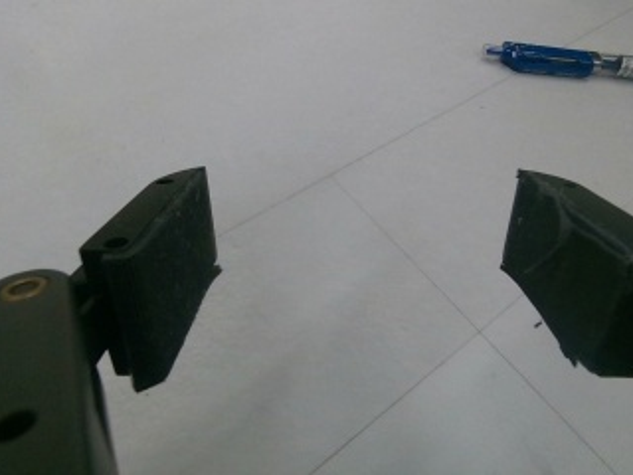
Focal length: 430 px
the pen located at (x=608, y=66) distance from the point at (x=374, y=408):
23.0 centimetres
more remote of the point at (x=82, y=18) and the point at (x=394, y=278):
the point at (x=82, y=18)
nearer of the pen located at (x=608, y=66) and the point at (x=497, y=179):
the point at (x=497, y=179)
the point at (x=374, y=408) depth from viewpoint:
14.2 centimetres
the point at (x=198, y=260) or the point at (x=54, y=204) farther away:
the point at (x=54, y=204)
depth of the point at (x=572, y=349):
8.5 centimetres
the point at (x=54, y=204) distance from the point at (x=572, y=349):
19.6 centimetres
